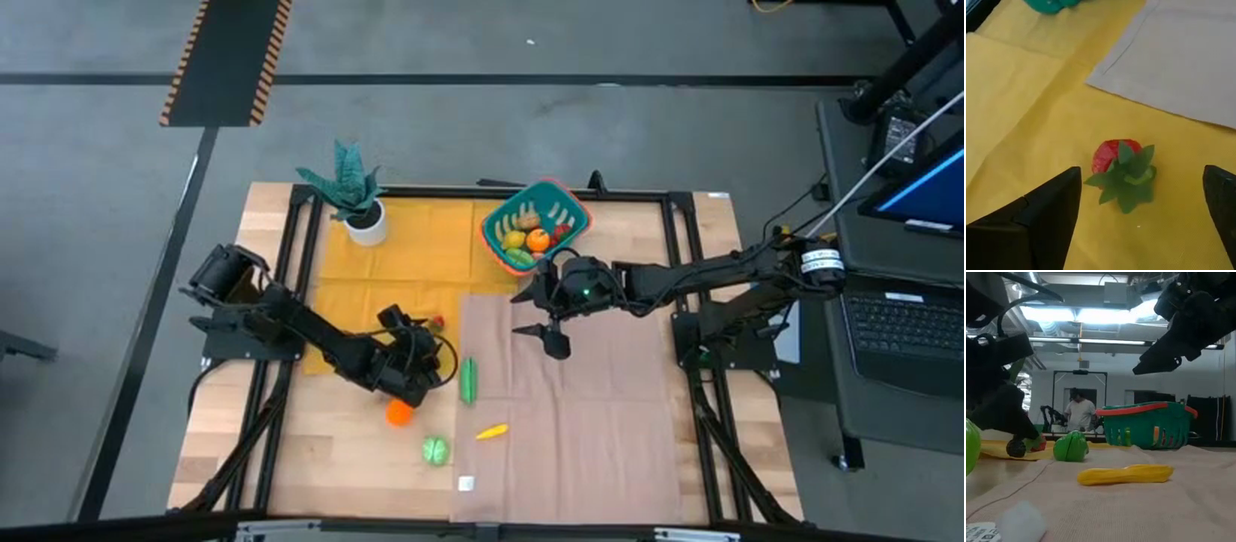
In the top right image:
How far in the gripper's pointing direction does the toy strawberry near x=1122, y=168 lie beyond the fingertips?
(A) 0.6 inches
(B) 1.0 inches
A
